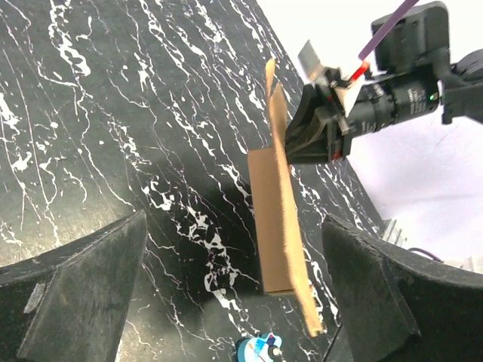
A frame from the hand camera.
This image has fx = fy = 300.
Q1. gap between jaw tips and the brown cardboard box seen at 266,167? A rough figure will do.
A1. approx. 21 centimetres

